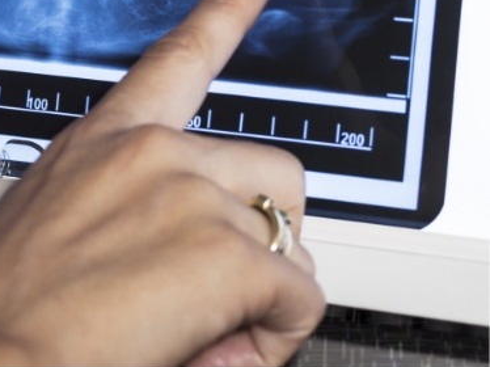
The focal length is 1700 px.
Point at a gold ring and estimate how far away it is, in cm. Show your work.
Pixel: (275, 224)
Endpoints: (261, 193), (288, 253)
Span in the image = sqrt((288 - 261)**2 + (253 - 193)**2) = 66 px
Real span ~ 1.7 cm
Distance = focal length * real span / span in the image = 1700 * 1.7 / 66 = 43.8 cm
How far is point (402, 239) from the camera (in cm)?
57.1
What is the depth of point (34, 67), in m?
0.606
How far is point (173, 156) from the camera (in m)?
0.445
